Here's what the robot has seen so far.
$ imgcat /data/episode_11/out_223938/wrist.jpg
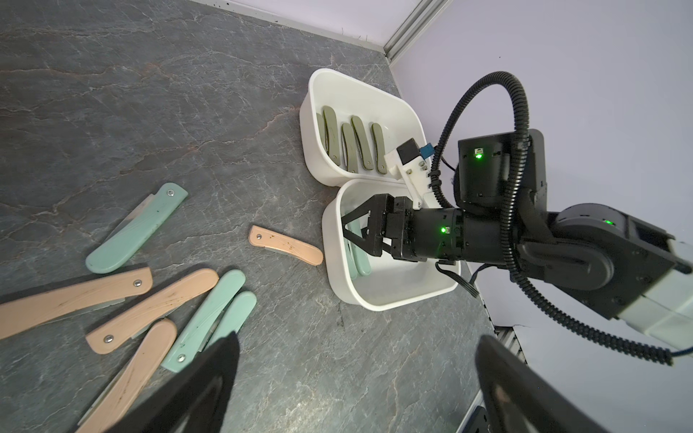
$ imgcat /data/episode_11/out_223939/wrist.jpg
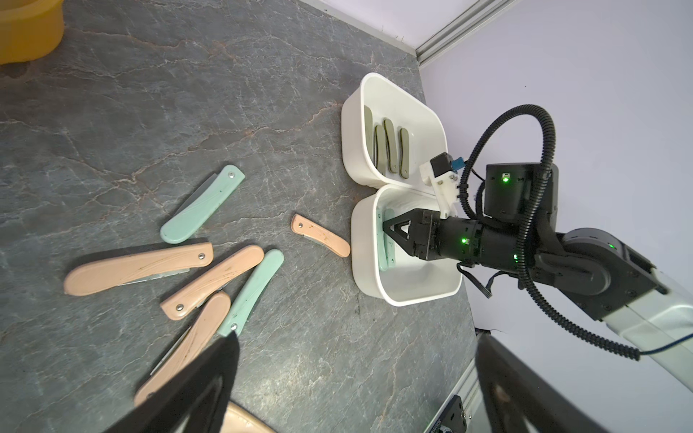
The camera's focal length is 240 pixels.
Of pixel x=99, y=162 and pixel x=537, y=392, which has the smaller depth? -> Pixel x=537, y=392 is closer to the camera.
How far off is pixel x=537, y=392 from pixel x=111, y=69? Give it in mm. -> It comes to 353 millimeters.
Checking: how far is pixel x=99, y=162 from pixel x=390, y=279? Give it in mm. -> I get 385 millimeters.
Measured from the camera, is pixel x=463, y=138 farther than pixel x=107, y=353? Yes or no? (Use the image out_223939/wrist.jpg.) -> yes
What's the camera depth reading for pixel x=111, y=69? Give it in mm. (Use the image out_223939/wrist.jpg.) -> Pixel x=111, y=69 sits about 221 millimeters away.
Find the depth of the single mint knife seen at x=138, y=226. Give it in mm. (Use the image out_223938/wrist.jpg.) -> 229 millimeters.
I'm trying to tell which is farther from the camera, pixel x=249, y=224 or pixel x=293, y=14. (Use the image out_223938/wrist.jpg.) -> The more distant is pixel x=293, y=14.
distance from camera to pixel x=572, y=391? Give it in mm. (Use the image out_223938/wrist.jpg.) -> Estimated at 531 millimeters.
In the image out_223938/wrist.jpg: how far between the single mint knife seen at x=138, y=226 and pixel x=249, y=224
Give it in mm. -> Estimated: 104 millimeters.
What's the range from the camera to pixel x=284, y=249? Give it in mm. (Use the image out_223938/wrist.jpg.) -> Its depth is about 305 millimeters.
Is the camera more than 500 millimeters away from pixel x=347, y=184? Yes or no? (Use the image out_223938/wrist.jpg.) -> no
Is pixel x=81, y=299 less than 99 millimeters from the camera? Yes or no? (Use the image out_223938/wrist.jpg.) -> no
